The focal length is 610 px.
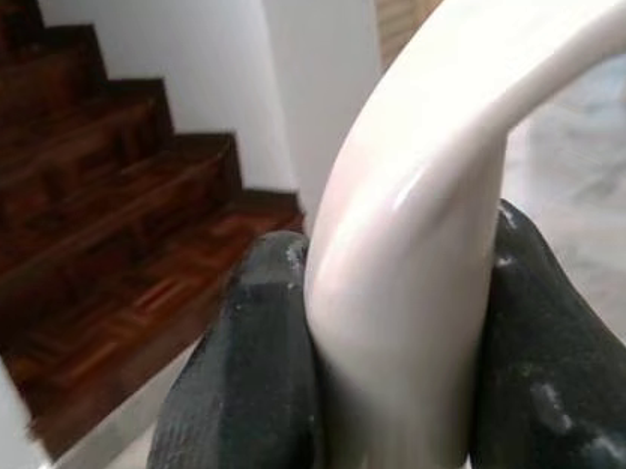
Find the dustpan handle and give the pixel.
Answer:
(434, 226)

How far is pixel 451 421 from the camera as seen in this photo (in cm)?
7.0

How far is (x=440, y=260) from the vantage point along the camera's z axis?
2.28 inches

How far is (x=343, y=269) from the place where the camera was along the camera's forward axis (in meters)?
0.060

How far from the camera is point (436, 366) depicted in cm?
6.4

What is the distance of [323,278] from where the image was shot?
0.206 ft

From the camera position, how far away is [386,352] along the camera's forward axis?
6.3 centimetres

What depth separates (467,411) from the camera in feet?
0.232

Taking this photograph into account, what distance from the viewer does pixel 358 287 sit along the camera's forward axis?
0.060 metres
